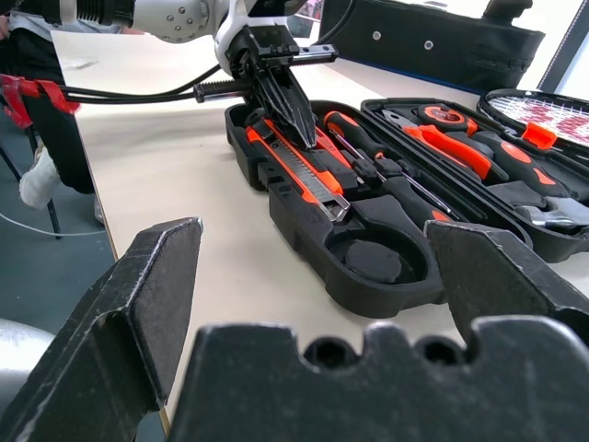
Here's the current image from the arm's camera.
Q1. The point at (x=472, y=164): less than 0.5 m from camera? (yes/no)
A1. yes

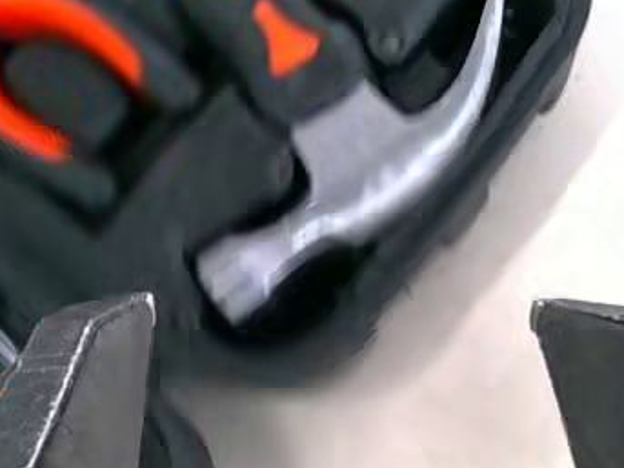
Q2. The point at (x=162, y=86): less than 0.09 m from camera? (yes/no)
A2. no

